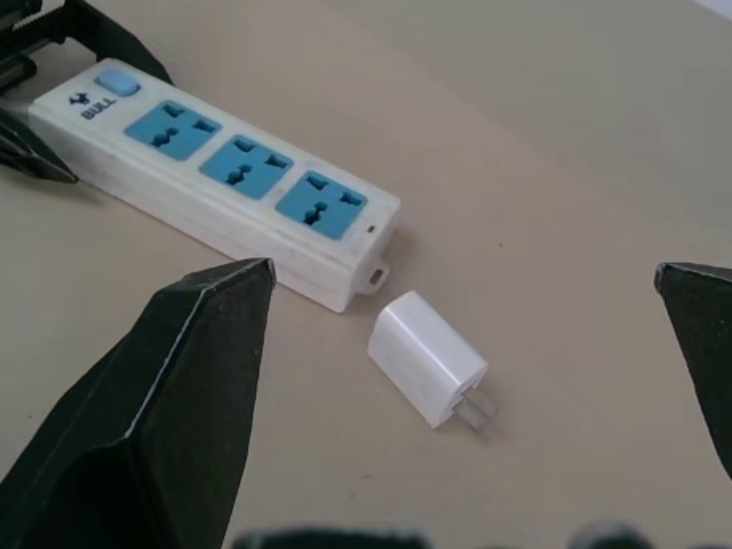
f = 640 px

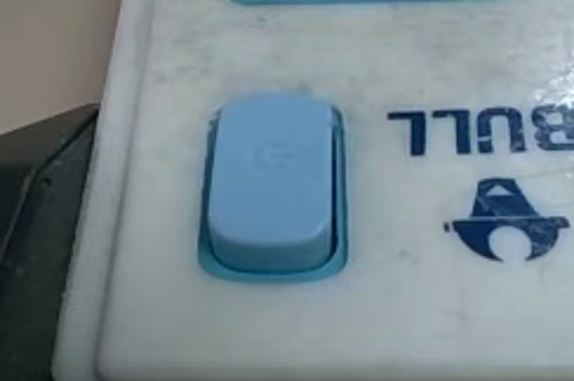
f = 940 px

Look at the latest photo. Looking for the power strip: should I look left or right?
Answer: right
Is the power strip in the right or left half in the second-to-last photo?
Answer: left
